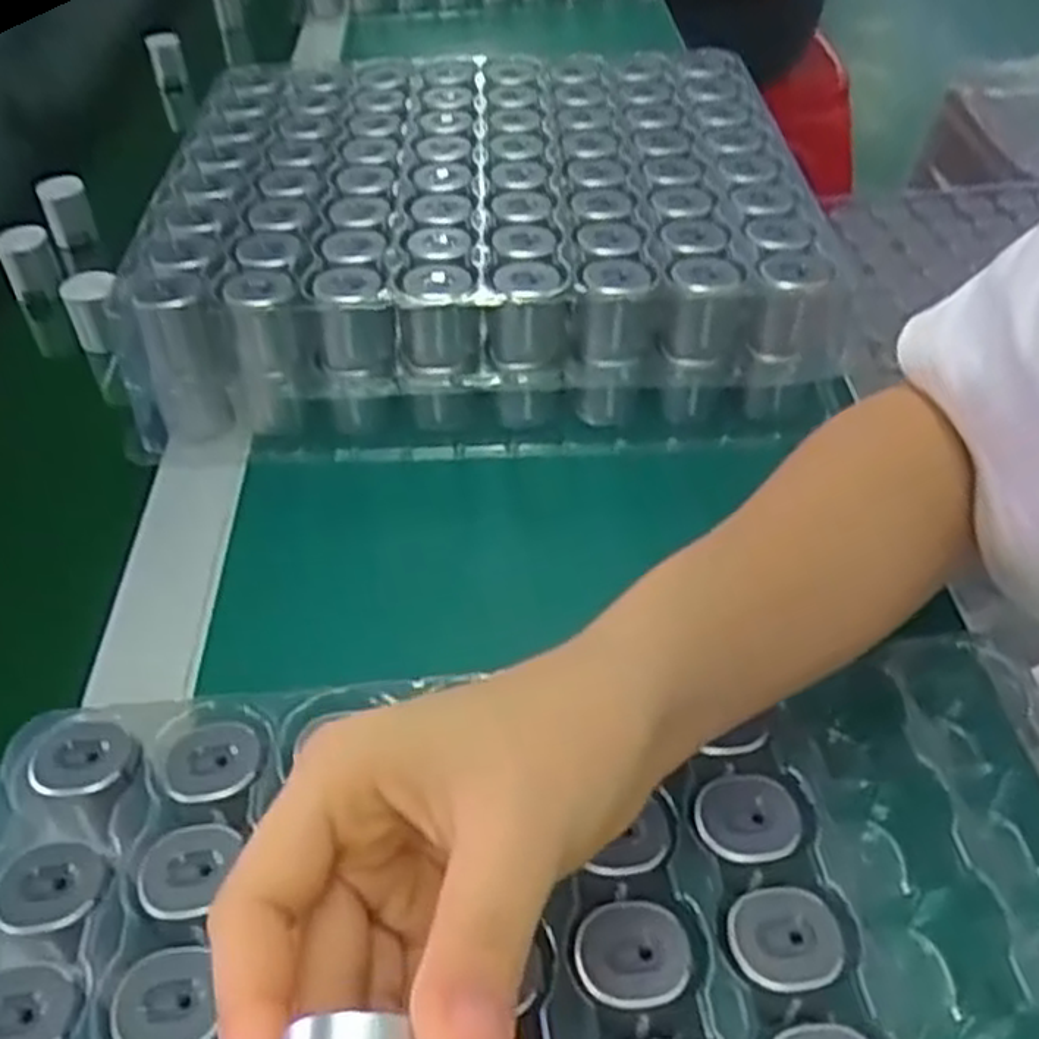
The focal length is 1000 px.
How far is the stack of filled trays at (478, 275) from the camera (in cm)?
55.0
